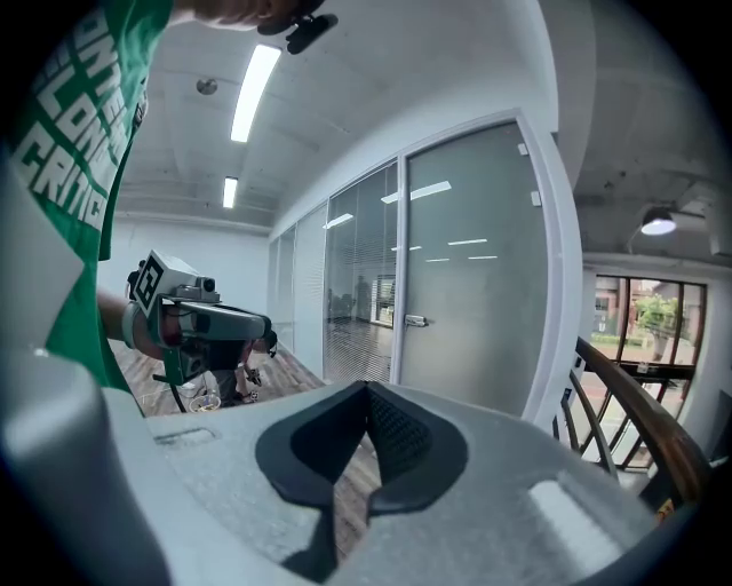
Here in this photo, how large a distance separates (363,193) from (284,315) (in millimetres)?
2733

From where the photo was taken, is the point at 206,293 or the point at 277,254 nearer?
the point at 206,293

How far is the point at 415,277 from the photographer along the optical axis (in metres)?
1.23

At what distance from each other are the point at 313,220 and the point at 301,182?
1.25 m

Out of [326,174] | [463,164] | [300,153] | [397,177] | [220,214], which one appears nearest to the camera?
[463,164]

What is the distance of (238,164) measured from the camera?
99.88 inches

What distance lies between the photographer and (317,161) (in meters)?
2.44

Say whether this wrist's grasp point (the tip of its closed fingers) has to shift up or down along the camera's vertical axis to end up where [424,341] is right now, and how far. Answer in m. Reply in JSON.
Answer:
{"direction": "down", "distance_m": 0.290}

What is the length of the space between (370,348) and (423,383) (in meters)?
0.56

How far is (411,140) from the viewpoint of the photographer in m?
1.16

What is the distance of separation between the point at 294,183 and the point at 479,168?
142.16 inches

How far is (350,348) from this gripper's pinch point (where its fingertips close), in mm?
1711

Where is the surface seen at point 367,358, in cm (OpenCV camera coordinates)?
(0.8, 60.9, 154.8)

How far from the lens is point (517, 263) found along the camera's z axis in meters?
0.75

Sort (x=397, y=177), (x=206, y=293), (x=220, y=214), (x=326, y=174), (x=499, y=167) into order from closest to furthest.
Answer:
(x=206, y=293)
(x=499, y=167)
(x=397, y=177)
(x=326, y=174)
(x=220, y=214)

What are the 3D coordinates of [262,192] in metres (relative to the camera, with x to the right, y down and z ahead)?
(-2.761, -2.662, 3.785)

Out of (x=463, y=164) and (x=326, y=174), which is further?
(x=326, y=174)

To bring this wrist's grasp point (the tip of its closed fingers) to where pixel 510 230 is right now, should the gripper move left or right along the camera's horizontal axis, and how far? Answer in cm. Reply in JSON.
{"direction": "right", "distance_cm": 80.5}

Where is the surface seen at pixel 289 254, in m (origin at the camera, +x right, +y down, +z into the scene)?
(-1.461, -0.736, 3.079)

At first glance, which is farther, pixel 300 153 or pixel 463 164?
pixel 300 153

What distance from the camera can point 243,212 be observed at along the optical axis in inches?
145.02

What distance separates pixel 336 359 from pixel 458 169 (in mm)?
2122

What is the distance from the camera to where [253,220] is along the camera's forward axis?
390.7 cm

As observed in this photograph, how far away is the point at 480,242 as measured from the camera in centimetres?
89.6

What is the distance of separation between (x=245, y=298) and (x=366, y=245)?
417.1 cm

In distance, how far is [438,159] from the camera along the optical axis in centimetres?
105.1

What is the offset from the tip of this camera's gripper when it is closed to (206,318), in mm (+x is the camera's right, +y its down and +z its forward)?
(-155, -27, 30)
